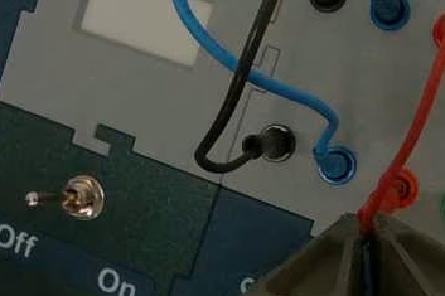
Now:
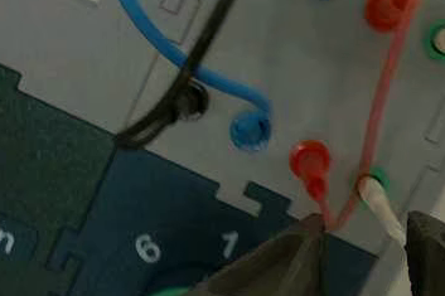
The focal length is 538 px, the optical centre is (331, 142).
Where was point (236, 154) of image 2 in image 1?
[326, 189]
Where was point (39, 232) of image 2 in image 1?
[156, 281]
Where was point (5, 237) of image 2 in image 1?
[128, 287]
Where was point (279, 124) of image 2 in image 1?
[363, 155]
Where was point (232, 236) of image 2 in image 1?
hidden
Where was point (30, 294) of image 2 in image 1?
out of view
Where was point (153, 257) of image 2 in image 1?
out of view
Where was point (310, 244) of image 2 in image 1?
on the gripper
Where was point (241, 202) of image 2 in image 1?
hidden
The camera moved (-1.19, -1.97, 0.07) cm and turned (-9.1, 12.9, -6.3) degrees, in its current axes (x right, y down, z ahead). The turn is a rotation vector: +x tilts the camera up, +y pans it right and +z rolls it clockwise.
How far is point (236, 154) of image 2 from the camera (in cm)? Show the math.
Same point in image 1: (326, 189)
Lens distortion: small
Without the rotation = (326, 189) rotated by (9.1, -12.9, 6.3) degrees = (202, 96)
Disparity in y = 96 − 154 = -58 px
Pixels from centre = 96 − 142 = -46 px
Depth = (focal length × move down − pixels from centre × move ahead) ÷ disparity = (538 × (-1.97) − (-46) × 0.07) ÷ (-58) = (-1059.86 − (-3.22)) ÷ (-58) = -1056.64 ÷ (-58) = 18.2 cm
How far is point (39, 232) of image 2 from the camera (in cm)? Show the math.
Same point in image 1: (156, 281)
Lens distortion: small
Without the rotation = (156, 281) rotated by (9.1, -12.9, 6.3) degrees = (5, 174)
Disparity in y = 174 − 232 = -58 px
Pixels from centre = 174 − 142 = 32 px
Depth = (focal length × move down − pixels from centre × move ahead) ÷ disparity = (538 × (-1.97) − 32 × 0.07) ÷ (-58) = (-1059.86 − 2.24) ÷ (-58) = -1062.1 ÷ (-58) = 18.3 cm
